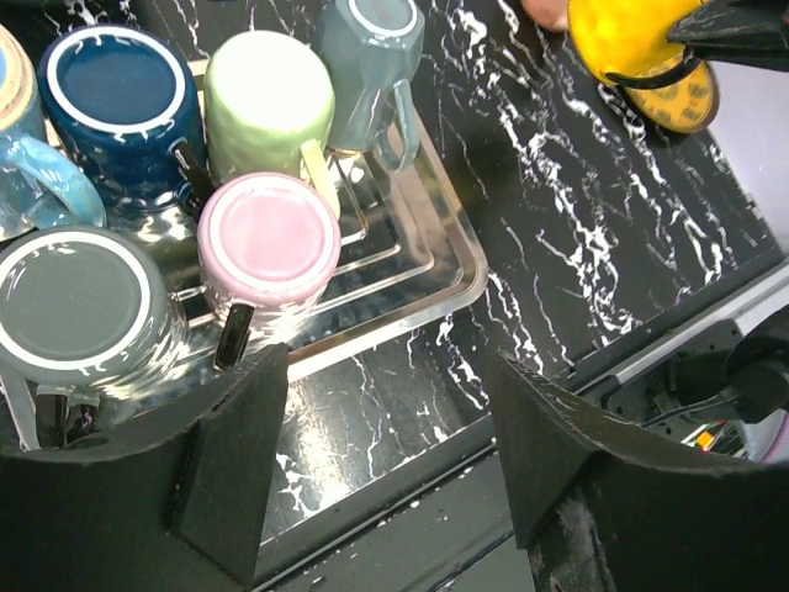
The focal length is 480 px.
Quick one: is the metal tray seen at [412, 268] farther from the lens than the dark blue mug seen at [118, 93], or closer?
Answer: farther
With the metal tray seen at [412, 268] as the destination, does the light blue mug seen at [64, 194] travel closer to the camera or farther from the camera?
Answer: farther
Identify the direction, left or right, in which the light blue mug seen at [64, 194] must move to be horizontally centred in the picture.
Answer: right
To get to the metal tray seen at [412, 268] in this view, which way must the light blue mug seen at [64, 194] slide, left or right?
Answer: right
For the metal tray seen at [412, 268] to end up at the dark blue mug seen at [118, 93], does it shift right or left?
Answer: left
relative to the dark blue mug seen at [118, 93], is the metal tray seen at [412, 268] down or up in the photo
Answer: down
